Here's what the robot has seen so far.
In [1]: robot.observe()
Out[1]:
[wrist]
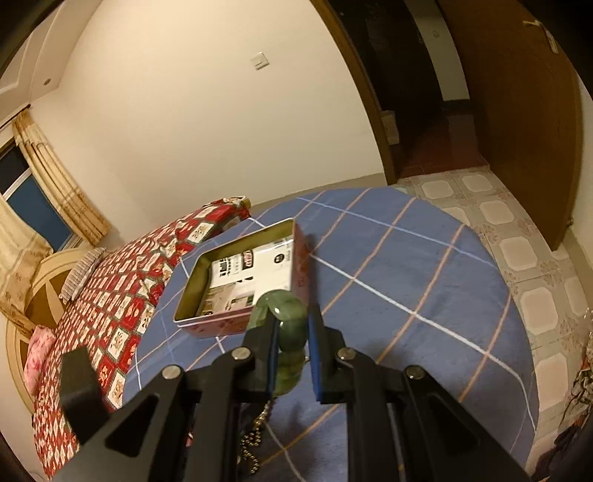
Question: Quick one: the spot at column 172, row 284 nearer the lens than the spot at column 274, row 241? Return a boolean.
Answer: False

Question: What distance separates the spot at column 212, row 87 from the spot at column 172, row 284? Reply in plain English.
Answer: Around 1297 millimeters.

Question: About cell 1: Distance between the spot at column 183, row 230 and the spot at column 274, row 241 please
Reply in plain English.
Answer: I'd say 427 millimeters.

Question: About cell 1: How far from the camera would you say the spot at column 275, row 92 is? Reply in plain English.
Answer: That's 1072 millimeters.

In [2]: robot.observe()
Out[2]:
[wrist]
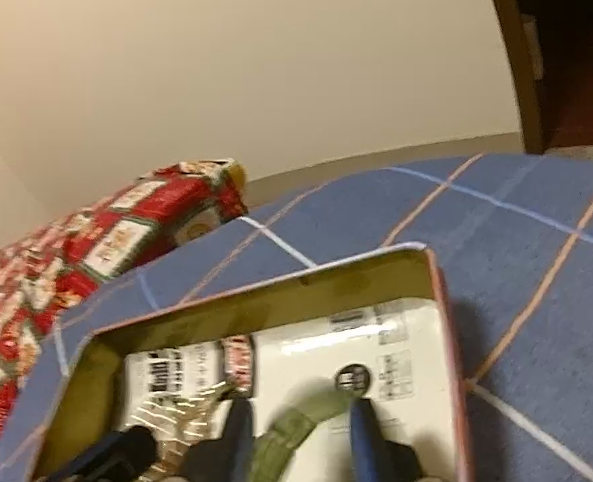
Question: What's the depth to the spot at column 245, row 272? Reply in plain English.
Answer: Its depth is about 261 millimeters.

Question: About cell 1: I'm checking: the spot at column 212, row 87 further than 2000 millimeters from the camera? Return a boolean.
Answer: False

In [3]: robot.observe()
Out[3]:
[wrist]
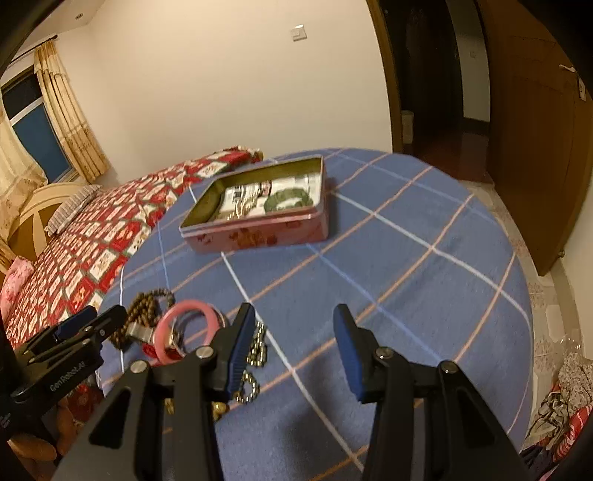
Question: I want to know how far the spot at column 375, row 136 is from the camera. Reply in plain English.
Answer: About 1208 millimeters from the camera.

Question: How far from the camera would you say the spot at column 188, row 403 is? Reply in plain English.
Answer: I'd estimate 51 millimeters.

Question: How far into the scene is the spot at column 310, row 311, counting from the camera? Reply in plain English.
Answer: Estimated at 199 millimeters.

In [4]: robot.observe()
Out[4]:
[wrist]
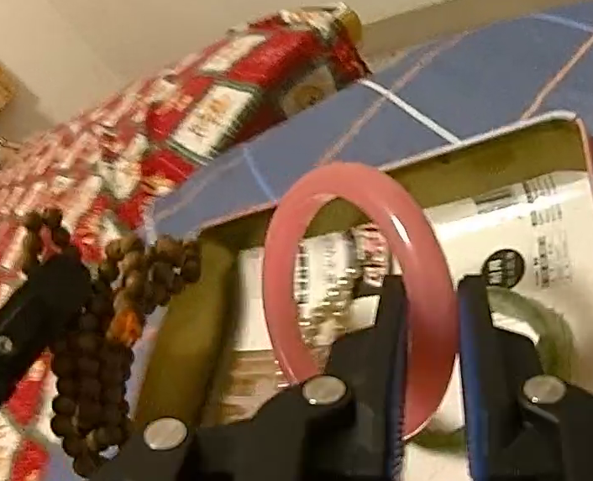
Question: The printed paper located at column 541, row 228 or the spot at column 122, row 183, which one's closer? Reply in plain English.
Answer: It's the printed paper located at column 541, row 228.

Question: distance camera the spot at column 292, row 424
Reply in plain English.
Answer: I'd estimate 76 millimeters.

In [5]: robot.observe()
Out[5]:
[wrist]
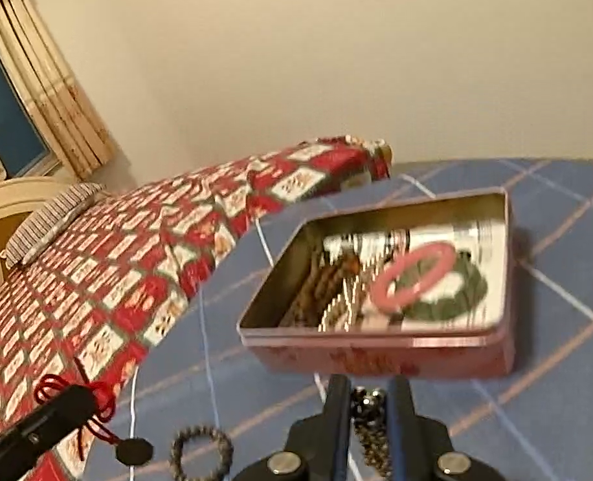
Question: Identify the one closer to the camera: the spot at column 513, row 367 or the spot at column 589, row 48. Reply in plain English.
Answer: I'd say the spot at column 513, row 367.

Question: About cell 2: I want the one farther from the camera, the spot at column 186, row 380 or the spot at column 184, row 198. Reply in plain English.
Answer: Probably the spot at column 184, row 198.

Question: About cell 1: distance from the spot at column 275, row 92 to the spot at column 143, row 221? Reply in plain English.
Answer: Close to 1943 millimeters.

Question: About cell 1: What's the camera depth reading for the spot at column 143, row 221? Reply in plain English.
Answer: That's 2117 millimeters.

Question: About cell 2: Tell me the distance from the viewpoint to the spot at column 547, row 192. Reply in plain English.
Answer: I'd estimate 192 millimeters.

